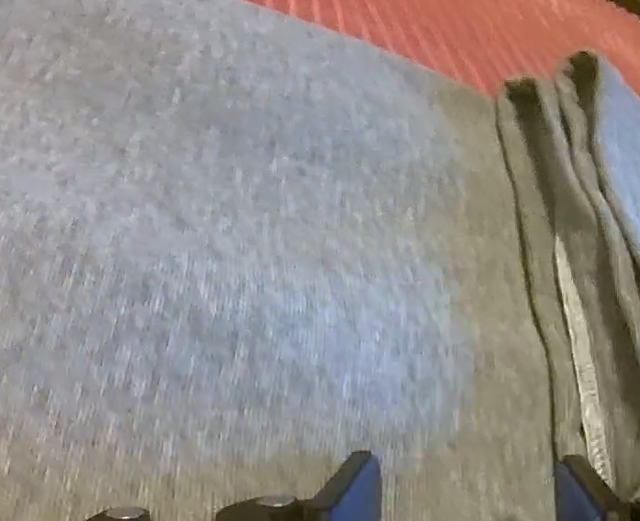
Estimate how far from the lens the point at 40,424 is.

6in

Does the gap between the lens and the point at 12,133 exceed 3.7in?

Yes

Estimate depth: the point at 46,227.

7in

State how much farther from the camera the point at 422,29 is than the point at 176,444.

9in

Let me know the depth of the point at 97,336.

7in

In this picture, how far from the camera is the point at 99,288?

7in

